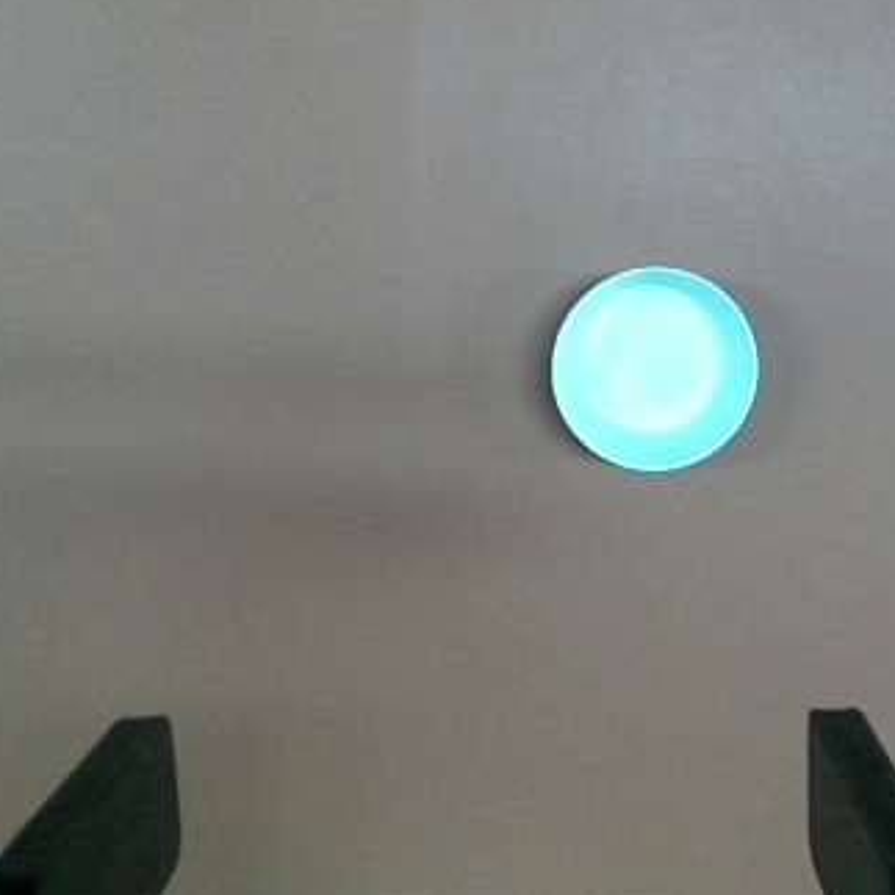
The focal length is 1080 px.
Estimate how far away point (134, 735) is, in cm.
14.7
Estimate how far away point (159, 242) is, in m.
0.660
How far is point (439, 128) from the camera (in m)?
0.652
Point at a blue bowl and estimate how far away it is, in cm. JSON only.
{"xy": [652, 361], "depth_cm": 66.3}
